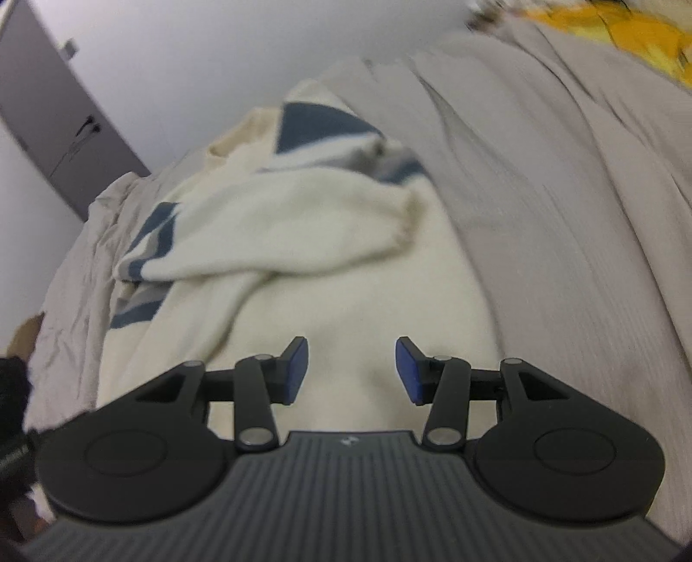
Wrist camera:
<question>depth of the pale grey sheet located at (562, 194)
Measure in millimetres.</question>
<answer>~226 mm.</answer>
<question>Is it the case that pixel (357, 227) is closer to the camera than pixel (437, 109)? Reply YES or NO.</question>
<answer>YES.</answer>
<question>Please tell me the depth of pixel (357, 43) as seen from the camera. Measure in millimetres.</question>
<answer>~858 mm.</answer>
